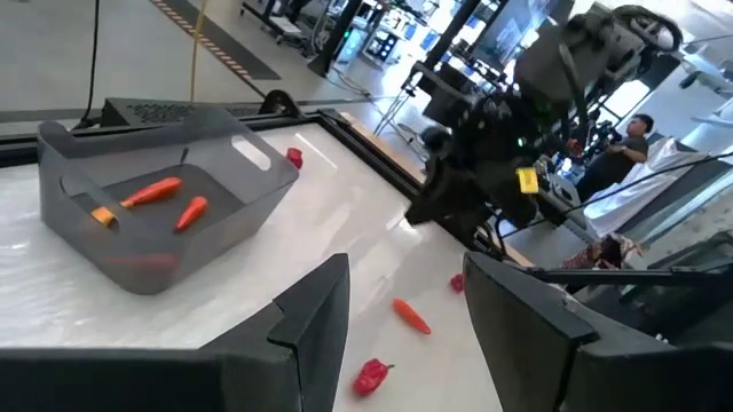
Horizontally in the image, which side of the gripper is the grey bin seen at (97, 169) on? left
To bring the grey bin seen at (97, 169) to the small red pepper seen at (372, 373), should the robot move it toward the left or the right side of the image? right
Which way does the small red pepper seen at (372, 373) have to go in the picture to reach the grey bin seen at (97, 169)? Up or down? up
